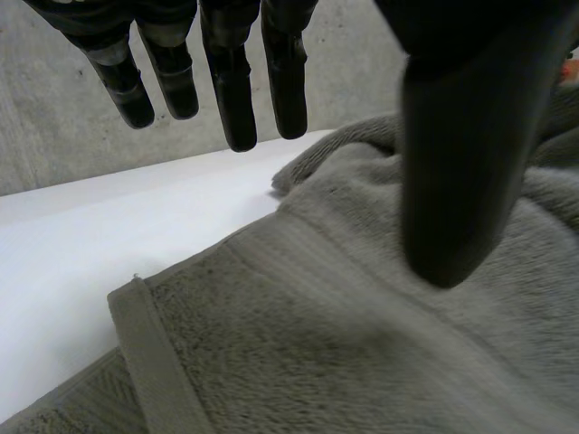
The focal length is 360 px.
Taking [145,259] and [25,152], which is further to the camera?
[25,152]

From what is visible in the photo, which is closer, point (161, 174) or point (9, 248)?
point (9, 248)

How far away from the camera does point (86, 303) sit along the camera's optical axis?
9.00 inches

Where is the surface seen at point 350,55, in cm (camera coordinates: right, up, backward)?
(15.6, 42.8, -91.9)

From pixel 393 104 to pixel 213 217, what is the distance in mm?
940

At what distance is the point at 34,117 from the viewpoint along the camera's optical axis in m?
0.488

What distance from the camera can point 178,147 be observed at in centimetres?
64.7

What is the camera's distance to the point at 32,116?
0.486 metres

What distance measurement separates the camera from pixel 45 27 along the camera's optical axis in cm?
47.5

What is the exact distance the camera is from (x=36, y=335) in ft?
0.661

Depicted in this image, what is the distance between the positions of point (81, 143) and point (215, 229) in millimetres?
348

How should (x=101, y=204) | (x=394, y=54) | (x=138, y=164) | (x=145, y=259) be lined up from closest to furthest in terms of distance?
(x=145, y=259), (x=101, y=204), (x=138, y=164), (x=394, y=54)

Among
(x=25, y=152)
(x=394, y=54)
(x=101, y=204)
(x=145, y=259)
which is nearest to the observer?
(x=145, y=259)

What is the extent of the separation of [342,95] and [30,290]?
84.9 centimetres

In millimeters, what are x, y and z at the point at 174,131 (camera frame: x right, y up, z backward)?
(-208, 159, -634)

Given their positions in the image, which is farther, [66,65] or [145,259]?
[66,65]

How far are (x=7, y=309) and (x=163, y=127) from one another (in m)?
0.449

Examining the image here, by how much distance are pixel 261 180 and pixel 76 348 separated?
32.7 centimetres

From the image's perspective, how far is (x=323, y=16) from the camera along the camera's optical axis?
0.827 meters

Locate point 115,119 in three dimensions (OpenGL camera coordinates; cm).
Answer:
(-27.9, 16.0, -56.2)

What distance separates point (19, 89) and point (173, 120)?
0.221 metres

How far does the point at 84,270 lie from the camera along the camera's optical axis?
269 millimetres

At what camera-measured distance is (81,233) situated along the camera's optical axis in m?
0.333
